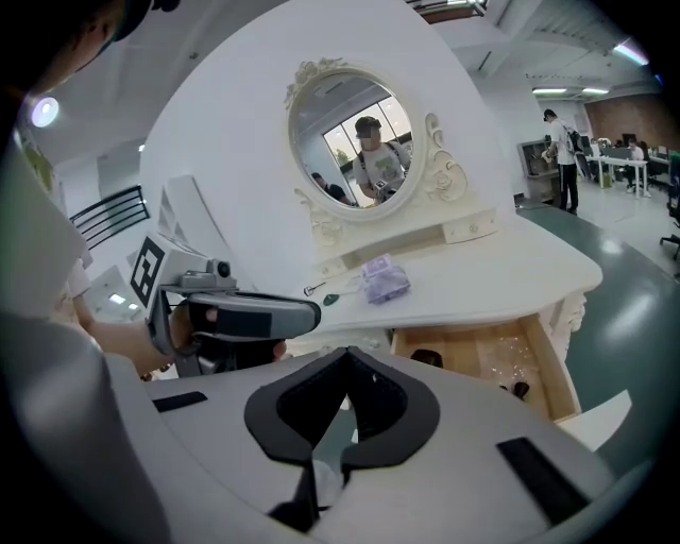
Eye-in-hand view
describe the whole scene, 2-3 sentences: A white dressing table with a carved-frame mirror stands against a white panel, with a purple package on its top and a wooden-bottomed drawer pulled open. A hand-held gripper device with a black and white marker is at the left, and the mirror reflects a person in a cap. On the right, a person stands in the background near desks where others are sitting.
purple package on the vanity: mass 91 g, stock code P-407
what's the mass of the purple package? 91 g
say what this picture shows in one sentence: A fisheye view from a gripper in front of a white vanity table with an ornate oval mirror, an open drawer and a purple pack on top, inside a large office-like room.
For this image, is the camera closer to pixel (247, 251) or not, when compared with pixel (383, 322)? No
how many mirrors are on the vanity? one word One
how far past the drawer seen at (483, 356) is pixel (432, 163), depth-wise
Reply in plain English. The distance from the camera to pixel (432, 163) minus the distance to the drawer seen at (483, 356) comes out to 0.184 metres.
